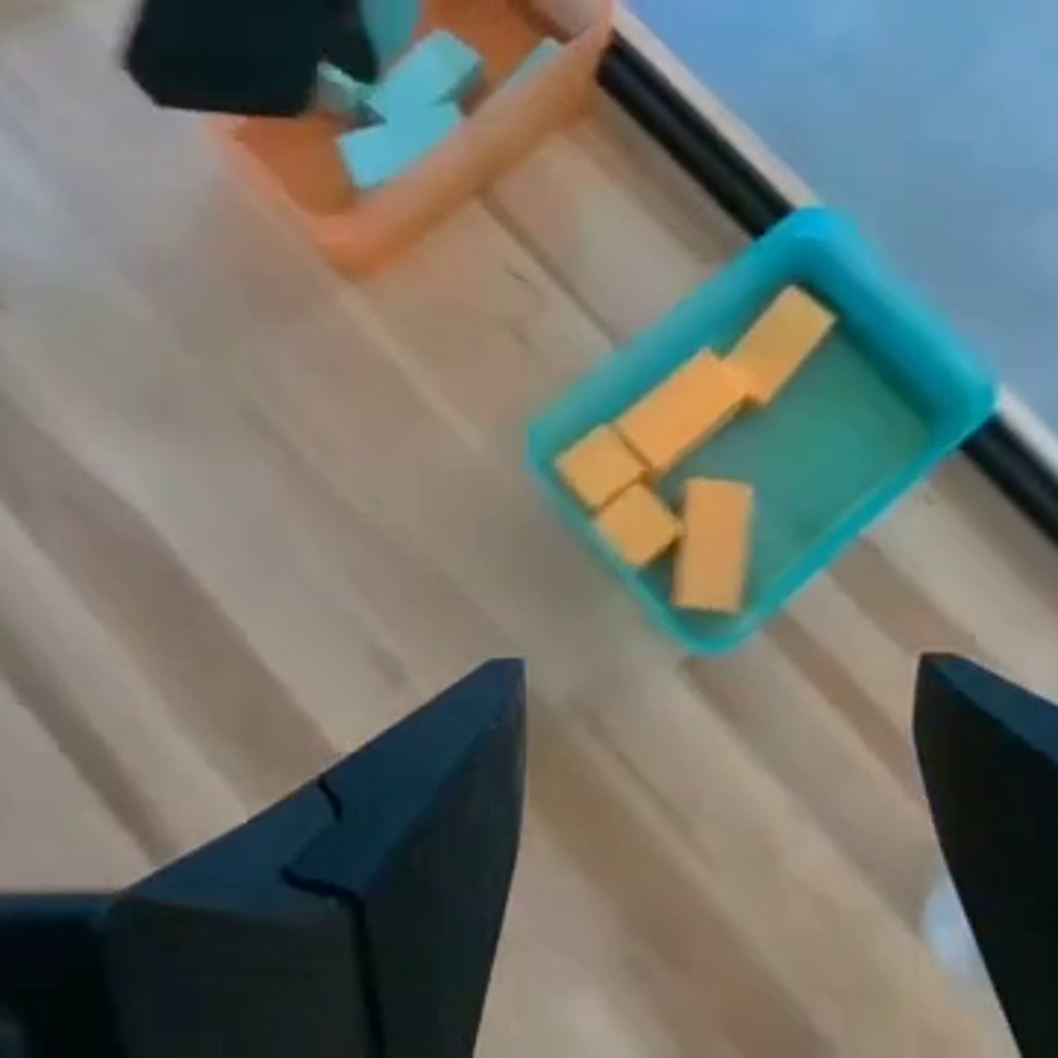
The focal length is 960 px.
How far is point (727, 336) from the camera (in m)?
0.485
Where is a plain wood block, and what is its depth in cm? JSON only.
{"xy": [601, 468], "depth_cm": 43.7}
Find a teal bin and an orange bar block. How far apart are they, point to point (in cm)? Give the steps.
Teal bin: at (889, 398), depth ≈ 48.6 cm
Orange bar block: at (697, 398), depth ≈ 44.8 cm
Offset in the image plane ≈ 10.0 cm
Depth offset = 48.6 − 44.8 = 3.8 cm
Straight-line distance = √(offset in the image plane² + depth offset²) = √(10.0² + 3.8²) = 10.7 cm
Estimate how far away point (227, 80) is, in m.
0.307
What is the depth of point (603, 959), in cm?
41.5
